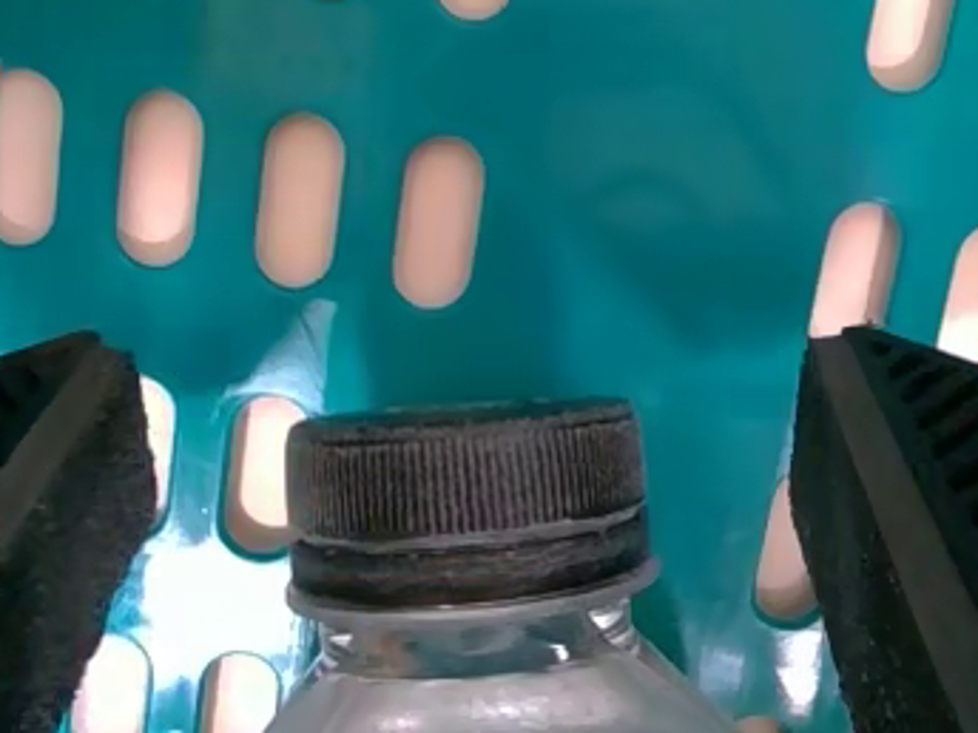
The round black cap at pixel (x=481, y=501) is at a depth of 4 in.
